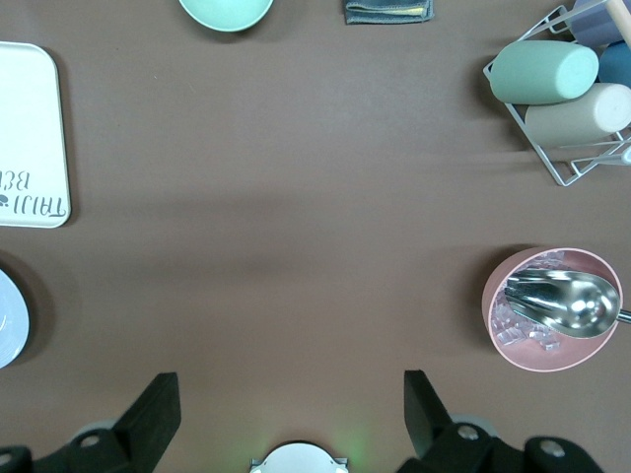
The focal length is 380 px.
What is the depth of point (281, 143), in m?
0.577
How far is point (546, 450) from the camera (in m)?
0.094
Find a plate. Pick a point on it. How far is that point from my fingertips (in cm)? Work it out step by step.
Where the fingertips would meet: at (292, 376), depth ~ 16.4 cm
Plate: at (34, 174), depth ~ 57.9 cm
Forward = object depth - fingertip depth = 57.9 - 16.4 = 41.5 cm
Right of the fingertips ~ -42.4 cm
Down from the fingertips ~ -15.7 cm
Distance = sqrt(forward**2 + right**2 + down**2) = sqrt(41.5**2 + (-42.4)**2 + (-15.7)**2) = 61.4 cm
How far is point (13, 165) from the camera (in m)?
0.575
